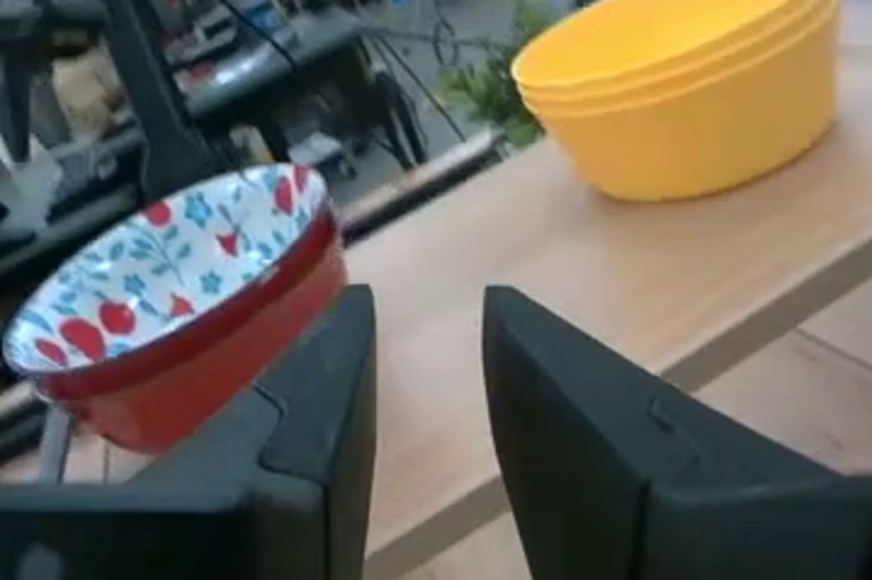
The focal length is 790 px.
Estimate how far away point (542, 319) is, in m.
0.093
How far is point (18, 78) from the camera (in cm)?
44.7
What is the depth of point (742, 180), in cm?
28.0
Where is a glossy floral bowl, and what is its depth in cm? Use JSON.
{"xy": [200, 268], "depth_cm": 32.6}
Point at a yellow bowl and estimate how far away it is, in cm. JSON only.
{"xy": [698, 6], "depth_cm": 34.4}
